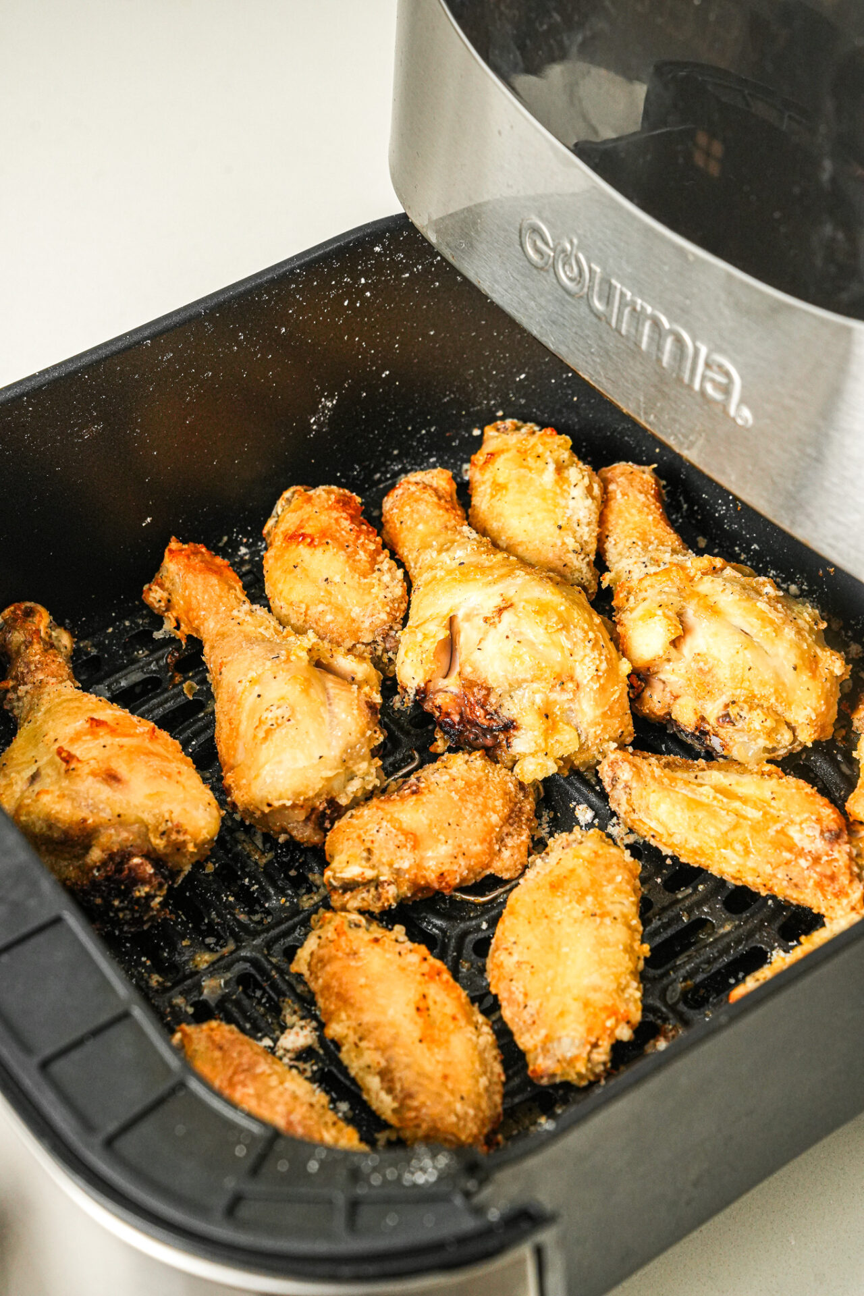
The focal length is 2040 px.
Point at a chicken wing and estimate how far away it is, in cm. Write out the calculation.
Location: (273, 701)
Edges: (173, 541), (341, 810)
Apparent size = sqrt((341 - 173)^2 + (810 - 541)^2) = 317 px
Actual size ≈ 9.0 cm
Depth = focal length * actual size / apparent size = 2040 * 9.0 / 317 = 57.9 cm
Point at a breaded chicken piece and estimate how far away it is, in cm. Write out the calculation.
Location: (500, 642)
Edges: (389, 494), (591, 763)
Apparent size = sqrt((591 - 389)^2 + (763 - 494)^2) = 336 px
Actual size ≈ 9.6 cm
Depth = focal length * actual size / apparent size = 2040 * 9.6 / 336 = 58.3 cm
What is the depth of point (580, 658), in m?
0.58
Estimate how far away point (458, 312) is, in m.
0.67
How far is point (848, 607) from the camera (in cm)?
63.0
